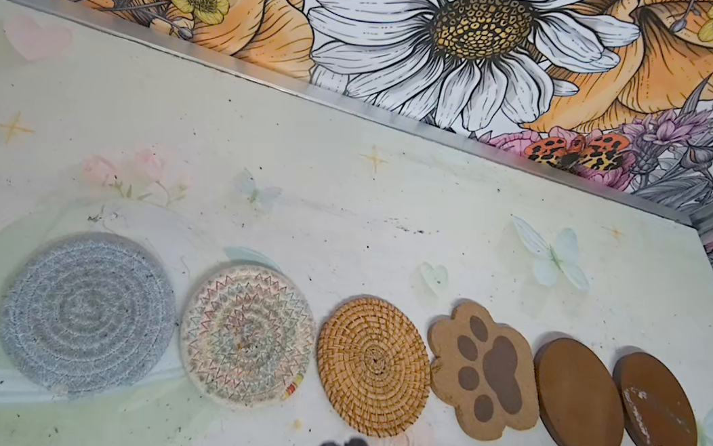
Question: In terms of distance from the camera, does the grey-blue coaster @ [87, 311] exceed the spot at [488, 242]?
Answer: no

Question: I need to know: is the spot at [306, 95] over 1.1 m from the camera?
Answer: no

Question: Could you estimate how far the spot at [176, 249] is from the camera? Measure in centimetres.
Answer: 36.6 cm

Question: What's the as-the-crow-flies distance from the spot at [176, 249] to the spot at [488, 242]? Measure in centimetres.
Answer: 33.7 cm

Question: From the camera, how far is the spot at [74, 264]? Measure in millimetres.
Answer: 326 mm

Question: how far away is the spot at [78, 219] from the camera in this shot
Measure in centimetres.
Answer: 34.3 cm

